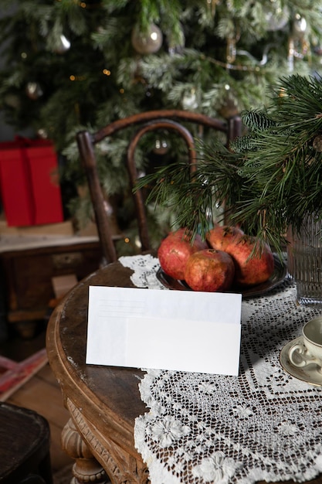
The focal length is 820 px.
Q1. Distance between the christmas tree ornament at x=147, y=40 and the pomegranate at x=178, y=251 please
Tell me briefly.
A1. 3 feet

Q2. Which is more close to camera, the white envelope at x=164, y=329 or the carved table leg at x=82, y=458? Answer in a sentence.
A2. The white envelope is in front.

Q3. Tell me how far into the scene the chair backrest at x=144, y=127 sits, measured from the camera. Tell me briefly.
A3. 6 feet, roughly.

